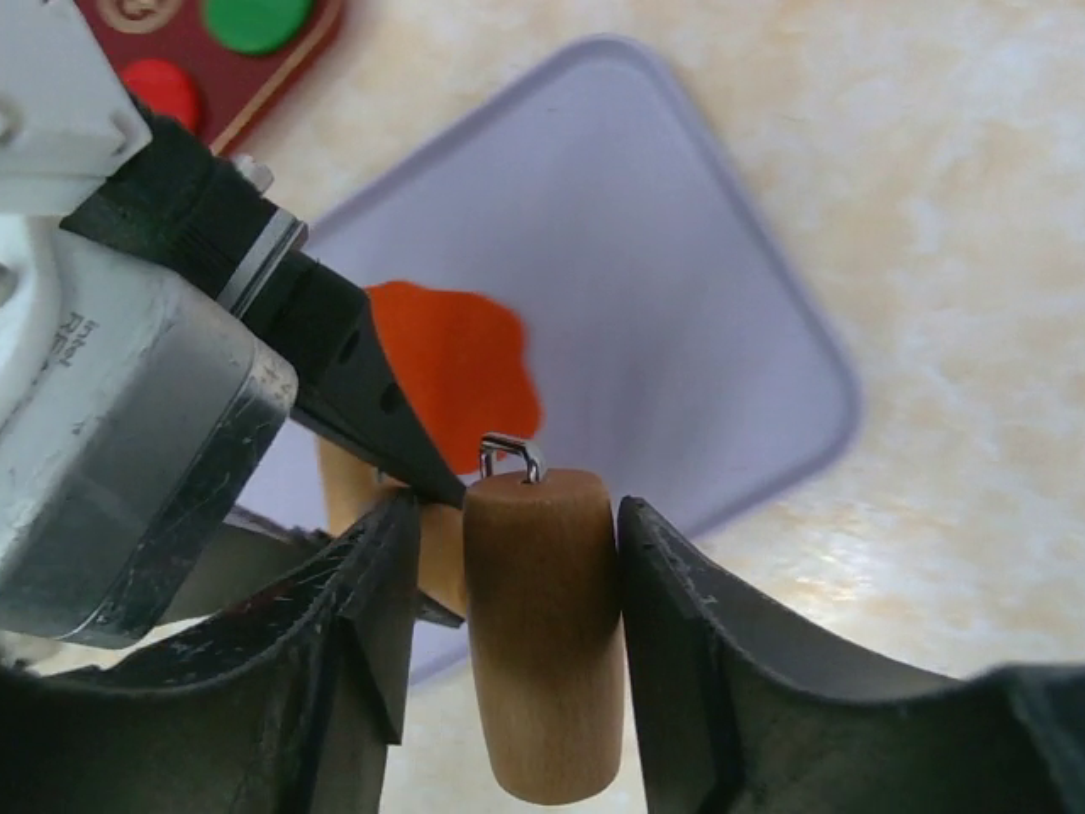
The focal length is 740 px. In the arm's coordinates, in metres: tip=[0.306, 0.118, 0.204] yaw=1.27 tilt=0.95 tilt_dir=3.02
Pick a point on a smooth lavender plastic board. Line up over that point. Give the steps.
Smooth lavender plastic board: at (572, 211)
Spot straight below the gripper: (515, 513)
Error right in the image ≈ -0.022 m (measured parallel to the ground, though from here the point appears right of the landing spot)
Error up in the image ≈ 0.124 m
Image right, in the arm's axes = (cos(yaw), sin(yaw)) = (cos(1.27), sin(1.27)) = (0.296, 0.955)
Image up, in the arm's axes = (-sin(yaw), cos(yaw)) = (-0.955, 0.296)
Move = error right × image right + error up × image up = -0.022 × (0.296, 0.955) + 0.124 × (-0.955, 0.296) = (-0.125, 0.016) m
Target = tip + move = (0.306, 0.118) + (-0.125, 0.016) = (0.181, 0.134) m
Length of the move = √((-0.125)² + 0.016²) = 0.126 m
Lined up before the move (within 0.02 m)? 0.126 ≥ 0.02, so no
